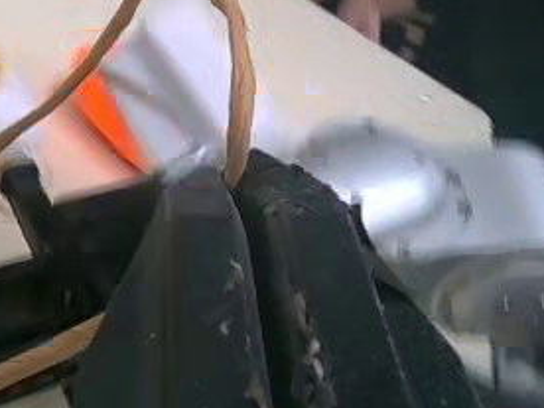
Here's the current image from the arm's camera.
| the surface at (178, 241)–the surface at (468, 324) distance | 20.6 centimeters. |
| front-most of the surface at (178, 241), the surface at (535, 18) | The surface at (178, 241). |
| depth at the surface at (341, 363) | 6.3 centimeters. |
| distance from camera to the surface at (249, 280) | 6.9 centimeters. |
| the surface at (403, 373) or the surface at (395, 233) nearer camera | The surface at (403, 373). |
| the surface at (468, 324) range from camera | 26.2 centimeters. |
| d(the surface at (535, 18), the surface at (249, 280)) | 94.4 centimeters. |
